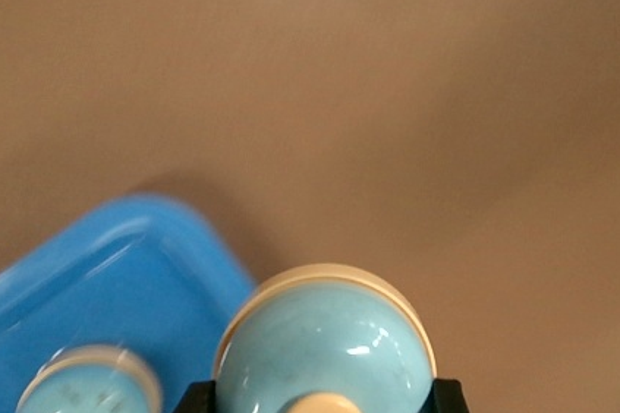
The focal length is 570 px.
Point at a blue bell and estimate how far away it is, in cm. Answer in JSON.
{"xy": [324, 410], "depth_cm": 12.9}
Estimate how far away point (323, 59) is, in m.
0.291
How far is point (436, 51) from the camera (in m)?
0.303
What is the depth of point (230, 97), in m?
0.284
